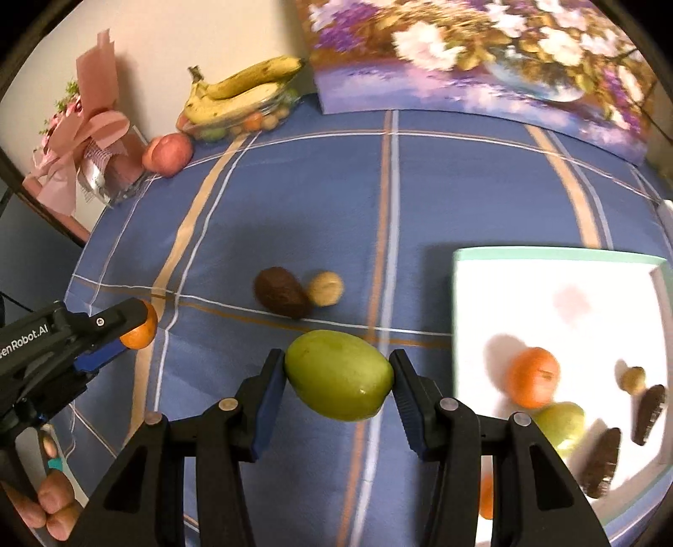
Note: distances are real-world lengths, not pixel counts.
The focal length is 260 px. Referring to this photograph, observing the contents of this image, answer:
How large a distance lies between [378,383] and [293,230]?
16.6 cm

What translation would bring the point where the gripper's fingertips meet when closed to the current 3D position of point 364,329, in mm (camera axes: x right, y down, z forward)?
(19, -9, 47)

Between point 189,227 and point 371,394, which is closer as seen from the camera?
point 371,394

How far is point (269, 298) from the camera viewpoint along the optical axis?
0.175 metres

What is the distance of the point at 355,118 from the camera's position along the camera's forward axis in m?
0.284

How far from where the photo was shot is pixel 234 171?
287 millimetres

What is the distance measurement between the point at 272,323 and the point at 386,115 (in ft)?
0.945

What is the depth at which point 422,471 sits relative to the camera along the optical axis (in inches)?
5.05

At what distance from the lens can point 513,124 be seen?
0.762 ft

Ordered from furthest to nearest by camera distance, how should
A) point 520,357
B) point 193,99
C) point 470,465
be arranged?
point 193,99, point 520,357, point 470,465

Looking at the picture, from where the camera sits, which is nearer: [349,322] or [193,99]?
[349,322]

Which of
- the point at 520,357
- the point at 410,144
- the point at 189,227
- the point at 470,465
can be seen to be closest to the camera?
the point at 470,465

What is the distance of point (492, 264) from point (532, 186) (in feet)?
0.402

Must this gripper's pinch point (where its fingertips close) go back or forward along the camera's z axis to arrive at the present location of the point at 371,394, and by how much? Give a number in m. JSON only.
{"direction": "back", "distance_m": 0.037}

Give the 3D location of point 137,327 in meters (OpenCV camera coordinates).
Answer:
(-0.123, 0.024, 0.124)

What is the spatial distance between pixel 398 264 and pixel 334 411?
126mm

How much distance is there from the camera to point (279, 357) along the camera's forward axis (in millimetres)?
106

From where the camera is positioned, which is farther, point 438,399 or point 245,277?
point 245,277

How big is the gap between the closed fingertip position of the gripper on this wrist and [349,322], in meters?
0.054

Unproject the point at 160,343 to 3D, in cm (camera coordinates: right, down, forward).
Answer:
(-17.2, 5.4, 20.9)

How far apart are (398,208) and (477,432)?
0.186 m

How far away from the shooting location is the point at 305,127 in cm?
29.9

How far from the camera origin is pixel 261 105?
0.924 ft

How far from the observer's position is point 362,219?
21.2 cm

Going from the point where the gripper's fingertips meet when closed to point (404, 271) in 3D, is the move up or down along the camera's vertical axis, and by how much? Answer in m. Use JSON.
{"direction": "up", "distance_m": 0.049}

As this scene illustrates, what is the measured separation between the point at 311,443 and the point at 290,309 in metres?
0.094

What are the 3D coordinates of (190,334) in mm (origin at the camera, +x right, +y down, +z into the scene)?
(-131, 42, 205)
